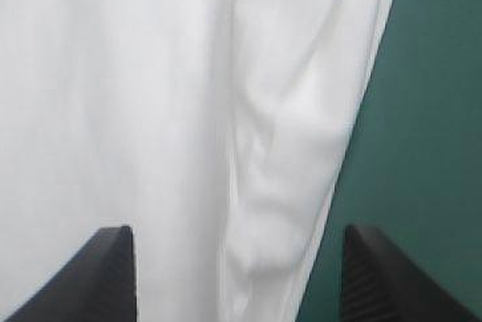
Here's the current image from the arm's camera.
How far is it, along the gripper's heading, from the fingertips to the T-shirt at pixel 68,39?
approx. 17.7 cm
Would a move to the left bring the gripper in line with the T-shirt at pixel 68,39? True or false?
true
